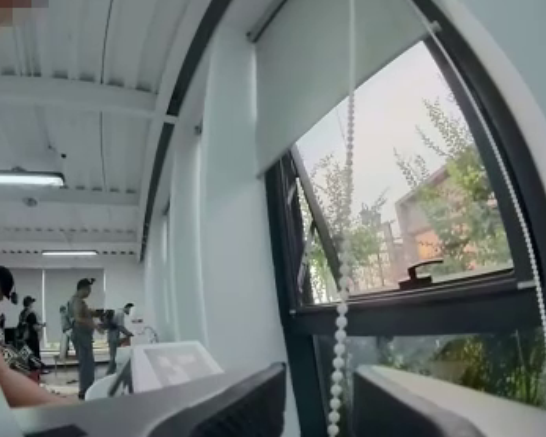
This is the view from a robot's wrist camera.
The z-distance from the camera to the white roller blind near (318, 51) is 70.7 centimetres.
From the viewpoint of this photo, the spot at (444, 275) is 54.8 centimetres away.
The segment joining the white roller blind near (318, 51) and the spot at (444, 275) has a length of 81.5 centimetres.
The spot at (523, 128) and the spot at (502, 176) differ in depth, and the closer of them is the spot at (523, 128).
